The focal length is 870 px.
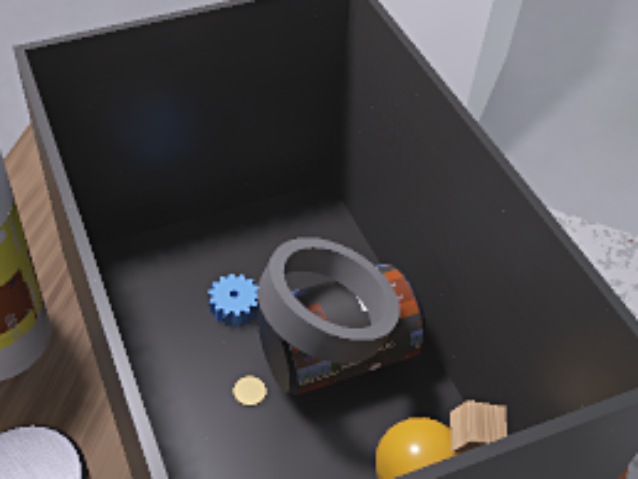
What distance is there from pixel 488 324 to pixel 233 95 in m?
0.265

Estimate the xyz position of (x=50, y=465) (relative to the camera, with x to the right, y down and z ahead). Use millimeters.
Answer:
(-183, 154, 584)

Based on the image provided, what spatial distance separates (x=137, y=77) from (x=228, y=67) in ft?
0.239

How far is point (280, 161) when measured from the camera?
772 millimetres

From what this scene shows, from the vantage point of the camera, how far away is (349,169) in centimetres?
76.6

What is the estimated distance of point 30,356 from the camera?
2.184ft

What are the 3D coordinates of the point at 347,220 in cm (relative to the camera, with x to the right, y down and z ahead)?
(2.5, -1.7, 79.0)

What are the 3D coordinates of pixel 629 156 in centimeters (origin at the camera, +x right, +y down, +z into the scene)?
(77.3, -20.9, 225.3)

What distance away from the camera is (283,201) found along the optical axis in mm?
800

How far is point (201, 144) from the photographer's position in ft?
2.347

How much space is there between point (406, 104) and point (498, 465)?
291 millimetres

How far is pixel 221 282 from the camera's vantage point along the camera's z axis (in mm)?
713

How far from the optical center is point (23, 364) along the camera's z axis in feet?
2.175

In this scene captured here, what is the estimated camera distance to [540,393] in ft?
1.862

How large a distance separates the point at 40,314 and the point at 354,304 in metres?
0.241

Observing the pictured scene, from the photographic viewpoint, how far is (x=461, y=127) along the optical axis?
0.567 m

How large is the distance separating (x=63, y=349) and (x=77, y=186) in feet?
0.431
